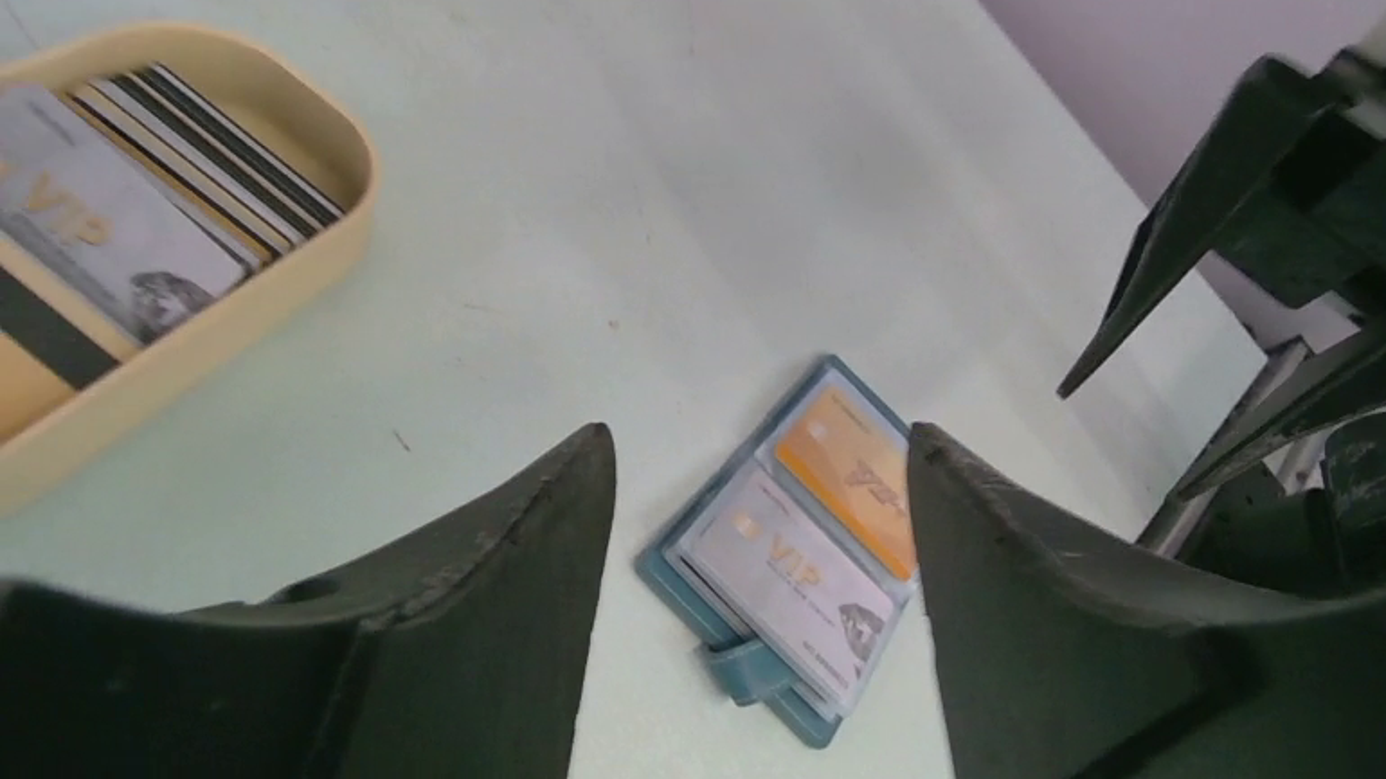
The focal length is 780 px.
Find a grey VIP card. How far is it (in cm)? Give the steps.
Pixel: (765, 555)
Opposite edges: (716, 500), (870, 668)
Size in the image = sqrt((870 - 716)^2 + (668 - 500)^2) = 228 px
Actual size: about 9.3 cm
Depth = focal length * actual size / size in the image = 780 * 9.3 / 228 = 31.8 cm
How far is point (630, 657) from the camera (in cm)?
28.6
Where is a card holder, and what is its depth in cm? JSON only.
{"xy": [245, 81], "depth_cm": 28.6}
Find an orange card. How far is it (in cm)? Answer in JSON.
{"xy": [839, 450], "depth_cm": 36.2}
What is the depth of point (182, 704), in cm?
4.3
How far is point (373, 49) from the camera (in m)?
0.359
